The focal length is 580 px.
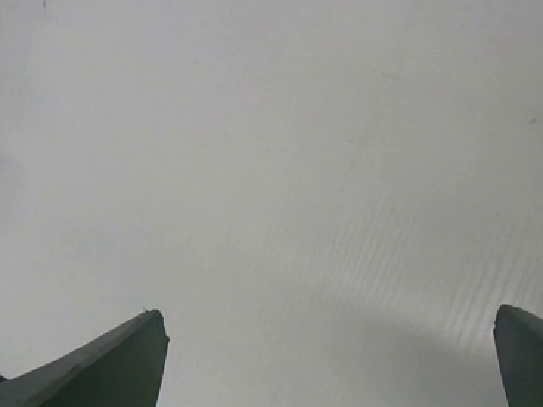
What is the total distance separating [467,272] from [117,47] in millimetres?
308

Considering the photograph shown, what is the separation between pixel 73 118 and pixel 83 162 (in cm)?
3.9

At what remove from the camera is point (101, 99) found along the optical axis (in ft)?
1.47

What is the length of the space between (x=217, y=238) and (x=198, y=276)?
27mm

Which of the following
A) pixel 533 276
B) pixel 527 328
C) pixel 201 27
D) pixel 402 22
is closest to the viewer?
pixel 527 328

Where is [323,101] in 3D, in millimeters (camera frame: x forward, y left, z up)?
(362, -33, 63)

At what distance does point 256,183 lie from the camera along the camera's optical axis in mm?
369

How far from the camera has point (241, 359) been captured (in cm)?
34.3

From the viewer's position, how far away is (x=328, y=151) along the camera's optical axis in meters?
0.35

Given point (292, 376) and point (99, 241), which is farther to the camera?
point (99, 241)

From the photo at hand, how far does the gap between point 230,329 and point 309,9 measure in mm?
212

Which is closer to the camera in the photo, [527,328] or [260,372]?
[527,328]

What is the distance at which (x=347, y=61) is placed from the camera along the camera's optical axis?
361 millimetres

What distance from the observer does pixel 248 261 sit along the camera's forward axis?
0.36 meters

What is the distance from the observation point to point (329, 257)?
33.3cm

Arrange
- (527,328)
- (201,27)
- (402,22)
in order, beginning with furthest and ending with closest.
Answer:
1. (201,27)
2. (402,22)
3. (527,328)

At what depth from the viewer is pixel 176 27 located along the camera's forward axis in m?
0.43

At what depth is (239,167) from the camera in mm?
377

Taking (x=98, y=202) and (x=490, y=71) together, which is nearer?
(x=490, y=71)

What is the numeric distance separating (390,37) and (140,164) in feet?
0.62

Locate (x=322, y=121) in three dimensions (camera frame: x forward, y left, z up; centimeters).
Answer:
(35.8, -3.2, 5.0)

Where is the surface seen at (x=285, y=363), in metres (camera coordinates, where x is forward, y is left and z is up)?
(0.329, -0.008, -0.094)
